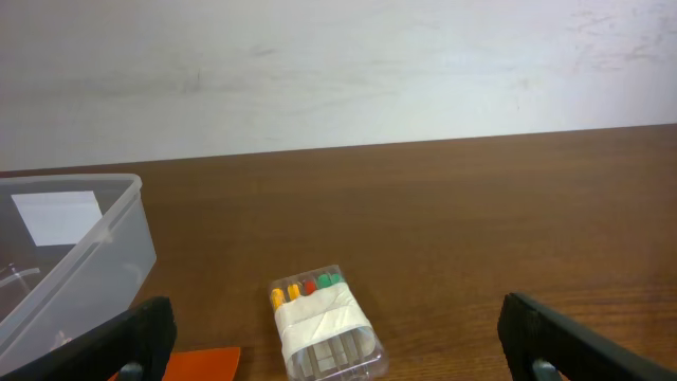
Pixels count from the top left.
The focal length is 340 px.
Q1. What is the depth value of the surface at (89, 312)? Reply in plain English.
A1. The camera's distance to the surface at (89, 312) comes out to 25.5 cm.

Q2. What's the spatial distance between the surface at (313, 315) and the surface at (627, 100)? Reply in plain English.
A2. Between the surface at (313, 315) and the surface at (627, 100), the distance is 73.3 cm.

Q3. Out of the surface at (481, 351) and the surface at (627, 100), which one is the farther away? Reply in plain English.
A3. Of the surface at (481, 351) and the surface at (627, 100), the one with the larger depth is the surface at (627, 100).

Q4. For this image, determine the depth of the surface at (258, 354). Reply in plain English.
A4. In camera coordinates, the surface at (258, 354) has a depth of 27.0 cm.

Q5. depth of the surface at (324, 250)
Reply in plain English.
A5. The distance from the camera to the surface at (324, 250) is 37.7 cm.

Q6. From this vantage point, how far off is the surface at (313, 315)? Reply in plain English.
A6. The photo places the surface at (313, 315) at a depth of 26.0 cm.

Q7. How far back from the lens is the surface at (59, 283)? Reply in plain English.
A7. The camera sees the surface at (59, 283) at a depth of 22.0 cm.

Q8. If I drew a straight line from the surface at (59, 283) to the surface at (89, 312), how long would it be? Reply in plain English.
A8. The surface at (59, 283) and the surface at (89, 312) sit about 4.7 cm from each other.

